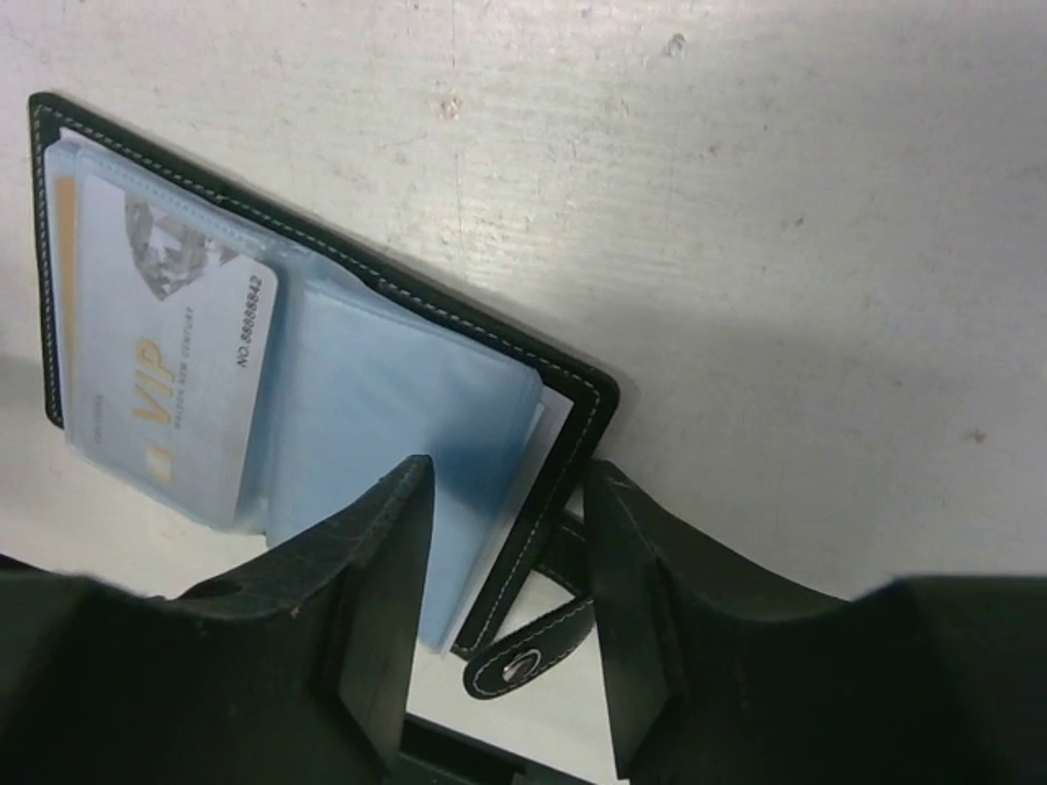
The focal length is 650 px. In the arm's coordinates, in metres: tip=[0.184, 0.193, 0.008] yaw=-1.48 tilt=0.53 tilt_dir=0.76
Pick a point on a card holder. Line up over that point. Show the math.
Card holder: at (463, 383)
Going straight down, the gripper lands at: (507, 471)
Offset right in the image ≈ -0.009 m
Offset up in the image ≈ 0.022 m
Image right, in the arm's axes = (cos(yaw), sin(yaw)) = (cos(-1.48), sin(-1.48)) = (0.091, -0.996)
Image up, in the arm's axes = (-sin(yaw), cos(yaw)) = (0.996, 0.091)
Move = offset right × image right + offset up × image up = -0.009 × (0.091, -0.996) + 0.022 × (0.996, 0.091) = (0.021, 0.011) m
New position = tip + move = (0.184, 0.193) + (0.021, 0.011) = (0.205, 0.204) m
Distance to move = √(0.021² + 0.011²) = 0.024 m
Lined up before the move (within 0.02 m)? 0.024 ≥ 0.02, so no
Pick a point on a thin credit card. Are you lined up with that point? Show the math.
Thin credit card: at (169, 326)
Going straight down, the gripper lands at: (507, 471)
Offset right in the image ≈ -0.086 m
Offset up in the image ≈ 0.027 m
Image right, in the arm's axes = (cos(yaw), sin(yaw)) = (cos(-1.48), sin(-1.48)) = (0.091, -0.996)
Image up, in the arm's axes = (-sin(yaw), cos(yaw)) = (0.996, 0.091)
Move = offset right × image right + offset up × image up = -0.086 × (0.091, -0.996) + 0.027 × (0.996, 0.091) = (0.019, 0.088) m
New position = tip + move = (0.184, 0.193) + (0.019, 0.088) = (0.203, 0.281) m
Distance to move = √(0.019² + 0.088²) = 0.090 m
Lined up (within 0.02 m)? 0.090 ≥ 0.02, so no
